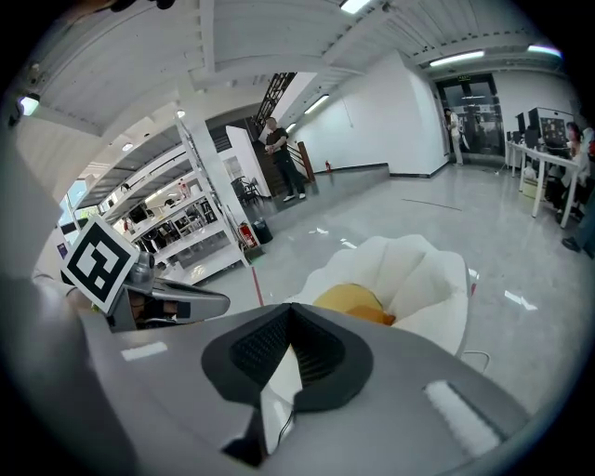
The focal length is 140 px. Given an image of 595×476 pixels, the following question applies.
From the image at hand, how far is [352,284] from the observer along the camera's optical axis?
0.715 metres

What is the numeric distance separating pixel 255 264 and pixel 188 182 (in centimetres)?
128.2

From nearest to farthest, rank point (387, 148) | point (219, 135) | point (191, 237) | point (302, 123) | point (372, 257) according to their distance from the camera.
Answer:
point (372, 257) < point (191, 237) < point (387, 148) < point (302, 123) < point (219, 135)

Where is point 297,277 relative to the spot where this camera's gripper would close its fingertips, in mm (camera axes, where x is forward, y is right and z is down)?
(1142, 14, 333)

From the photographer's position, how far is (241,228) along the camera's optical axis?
1.797 metres

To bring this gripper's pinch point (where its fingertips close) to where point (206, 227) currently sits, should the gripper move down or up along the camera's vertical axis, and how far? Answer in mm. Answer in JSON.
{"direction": "up", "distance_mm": 157}

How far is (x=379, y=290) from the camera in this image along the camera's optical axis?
1.940 ft

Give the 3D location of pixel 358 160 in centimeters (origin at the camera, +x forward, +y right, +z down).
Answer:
(361.1, 180.2, -217.0)

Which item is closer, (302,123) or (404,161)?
(404,161)

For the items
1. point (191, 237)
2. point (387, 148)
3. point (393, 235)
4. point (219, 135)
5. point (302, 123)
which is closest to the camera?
point (393, 235)

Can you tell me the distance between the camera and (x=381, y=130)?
2.572m

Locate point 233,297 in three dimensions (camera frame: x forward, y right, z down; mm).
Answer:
(1248, -611, 617)

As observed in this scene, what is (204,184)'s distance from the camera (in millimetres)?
1237

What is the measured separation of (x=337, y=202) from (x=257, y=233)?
5.178ft

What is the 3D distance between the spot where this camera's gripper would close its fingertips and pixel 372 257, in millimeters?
698

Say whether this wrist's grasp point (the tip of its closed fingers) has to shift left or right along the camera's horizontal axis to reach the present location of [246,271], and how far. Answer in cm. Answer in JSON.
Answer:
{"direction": "left", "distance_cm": 58.3}

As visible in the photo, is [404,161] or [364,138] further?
[364,138]

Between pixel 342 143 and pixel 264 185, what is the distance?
8.908ft

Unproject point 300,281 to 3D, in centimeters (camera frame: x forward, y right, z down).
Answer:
(119.1, 4.0, 40.2)

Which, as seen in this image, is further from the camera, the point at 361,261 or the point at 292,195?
the point at 292,195

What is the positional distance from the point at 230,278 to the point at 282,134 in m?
2.419

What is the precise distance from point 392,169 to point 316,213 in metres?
2.375

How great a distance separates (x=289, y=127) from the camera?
4926mm

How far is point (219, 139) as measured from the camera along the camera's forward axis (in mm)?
5929

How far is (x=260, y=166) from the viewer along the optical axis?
386.4 cm

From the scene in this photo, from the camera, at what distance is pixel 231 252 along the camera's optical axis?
179.3cm

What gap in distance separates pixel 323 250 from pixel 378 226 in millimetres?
723
